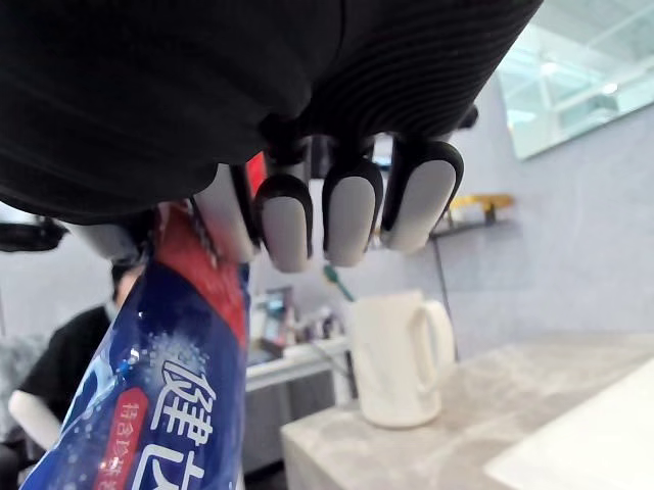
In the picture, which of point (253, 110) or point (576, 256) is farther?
point (576, 256)

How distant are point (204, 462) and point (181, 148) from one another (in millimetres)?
77

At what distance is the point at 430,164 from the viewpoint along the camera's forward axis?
9.0 centimetres

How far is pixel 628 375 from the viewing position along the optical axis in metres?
0.32

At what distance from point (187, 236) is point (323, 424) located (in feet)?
0.87

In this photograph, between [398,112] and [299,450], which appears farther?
[299,450]

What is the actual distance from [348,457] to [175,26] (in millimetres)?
278

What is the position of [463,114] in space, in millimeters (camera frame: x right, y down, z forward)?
(38, -39, 82)

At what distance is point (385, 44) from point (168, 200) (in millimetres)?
60

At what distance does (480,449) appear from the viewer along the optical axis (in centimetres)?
22.9

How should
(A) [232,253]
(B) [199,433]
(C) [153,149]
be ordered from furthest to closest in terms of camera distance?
(A) [232,253], (B) [199,433], (C) [153,149]

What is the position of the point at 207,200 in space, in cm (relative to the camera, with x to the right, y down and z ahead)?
(-3.5, -1.9, 9.7)

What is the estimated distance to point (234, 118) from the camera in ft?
0.20

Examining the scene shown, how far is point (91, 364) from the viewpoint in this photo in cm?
8.4

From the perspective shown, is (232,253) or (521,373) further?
(521,373)

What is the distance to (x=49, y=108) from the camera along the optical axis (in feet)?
0.16

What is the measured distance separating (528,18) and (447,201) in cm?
5.1

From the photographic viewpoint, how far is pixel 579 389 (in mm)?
301

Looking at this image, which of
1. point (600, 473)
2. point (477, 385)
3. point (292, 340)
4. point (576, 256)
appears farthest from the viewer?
point (292, 340)

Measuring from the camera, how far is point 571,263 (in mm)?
481

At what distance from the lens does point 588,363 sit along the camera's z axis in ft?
1.16

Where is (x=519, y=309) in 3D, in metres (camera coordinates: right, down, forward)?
(0.360, 0.088, 0.559)

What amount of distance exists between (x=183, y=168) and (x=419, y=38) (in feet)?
0.18
